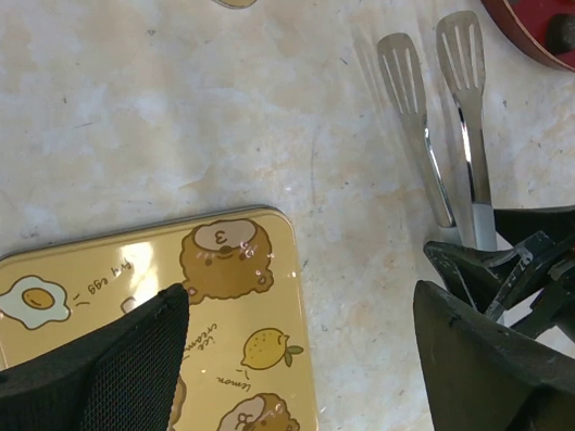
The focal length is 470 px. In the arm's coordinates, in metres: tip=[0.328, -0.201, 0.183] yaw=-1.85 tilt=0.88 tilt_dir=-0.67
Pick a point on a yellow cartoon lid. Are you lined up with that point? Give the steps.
Yellow cartoon lid: pixel (64, 288)
Going straight down, the gripper lands at: (198, 248)
Error right in the image ≈ -0.075 m
Error up in the image ≈ -0.019 m
Image right, in the arm's axes = (cos(yaw), sin(yaw)) = (cos(-1.85), sin(-1.85)) = (-0.276, -0.961)
Image up, in the arm's axes = (-sin(yaw), cos(yaw)) = (0.961, -0.276)
Move = error right × image right + error up × image up = -0.075 × (-0.276, -0.961) + (-0.019) × (0.961, -0.276) = (0.002, 0.077) m
New position = tip + move = (0.328, -0.201) + (0.002, 0.077) = (0.330, -0.124) m
Length of the move = √(0.002² + 0.077²) = 0.077 m
Lined up (within 0.02 m)? 0.077 ≥ 0.02, so no
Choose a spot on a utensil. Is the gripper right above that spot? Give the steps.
Utensil: pixel (400, 67)
Going straight down, the gripper lands at: (198, 248)
Error right in the image ≈ 0.153 m
Error up in the image ≈ 0.127 m
Image right, in the arm's axes = (cos(yaw), sin(yaw)) = (cos(-1.85), sin(-1.85)) = (-0.276, -0.961)
Image up, in the arm's axes = (-sin(yaw), cos(yaw)) = (0.961, -0.276)
Move = error right × image right + error up × image up = 0.153 × (-0.276, -0.961) + 0.127 × (0.961, -0.276) = (0.080, -0.182) m
New position = tip + move = (0.328, -0.201) + (0.080, -0.182) = (0.408, -0.383) m
Length of the move = √(0.080² + (-0.182)²) = 0.199 m
Lined up (within 0.02 m)? 0.199 ≥ 0.02, so no
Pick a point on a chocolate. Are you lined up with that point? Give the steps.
Chocolate: pixel (563, 32)
Going straight down, the gripper lands at: (198, 248)
Error right in the image ≈ 0.305 m
Error up in the image ≈ 0.170 m
Image right, in the arm's axes = (cos(yaw), sin(yaw)) = (cos(-1.85), sin(-1.85)) = (-0.276, -0.961)
Image up, in the arm's axes = (-sin(yaw), cos(yaw)) = (0.961, -0.276)
Move = error right × image right + error up × image up = 0.305 × (-0.276, -0.961) + 0.170 × (0.961, -0.276) = (0.079, -0.340) m
New position = tip + move = (0.328, -0.201) + (0.079, -0.340) = (0.407, -0.541) m
Length of the move = √(0.079² + (-0.340)²) = 0.349 m
Lined up (within 0.02 m)? 0.349 ≥ 0.02, so no
